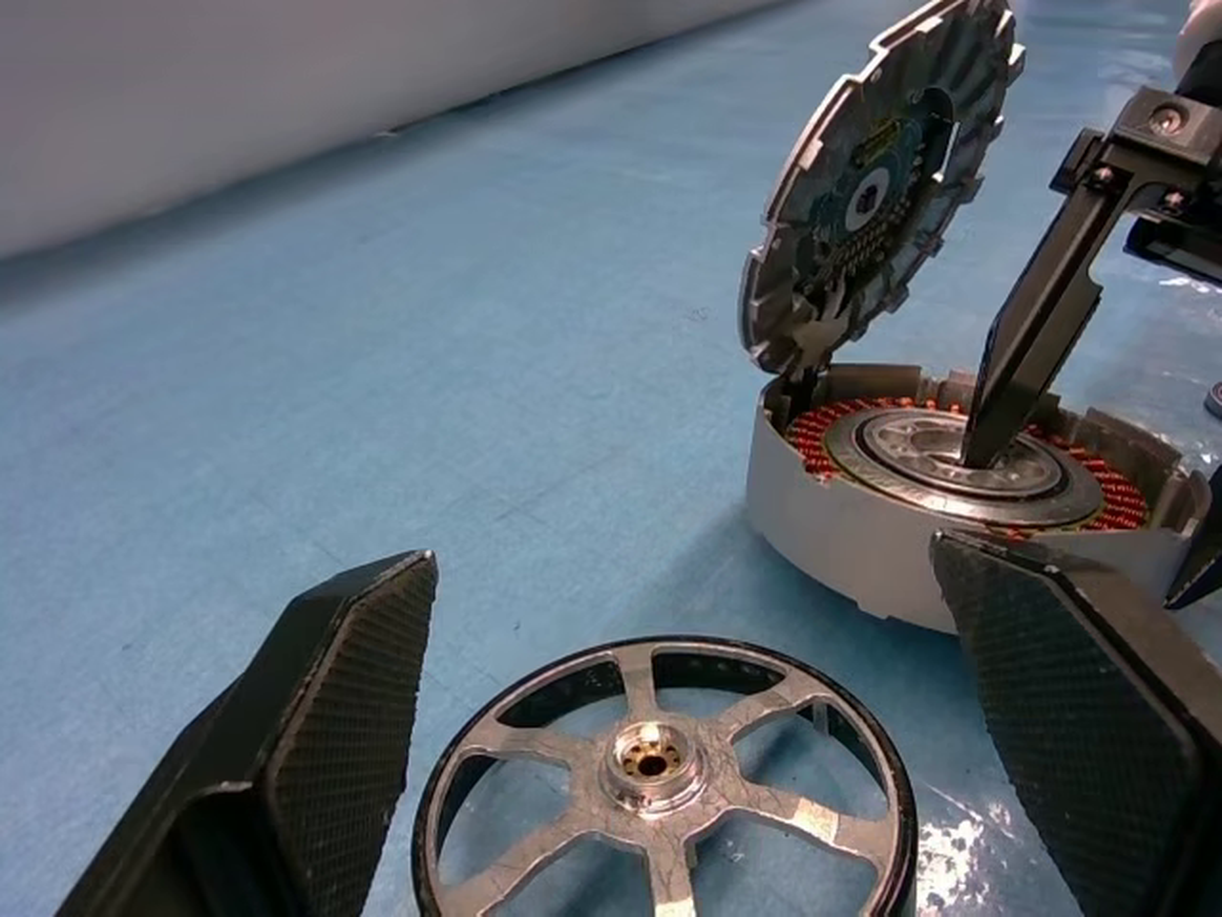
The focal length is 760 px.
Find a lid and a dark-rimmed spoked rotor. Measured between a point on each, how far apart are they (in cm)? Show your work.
Lid: at (881, 170), depth: about 15.7 cm
Dark-rimmed spoked rotor: at (655, 782), depth: about 12.8 cm
Difference in the image plane: about 12.6 cm
Depth difference = 15.7 - 12.8 = 2.9 cm
Total distance = sqrt(difference in the image plane^2 + depth difference^2) = sqrt(12.6^2 + 2.9^2) = 12.9 cm
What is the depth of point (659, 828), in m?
0.12
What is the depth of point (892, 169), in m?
0.16
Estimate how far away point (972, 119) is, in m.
0.17
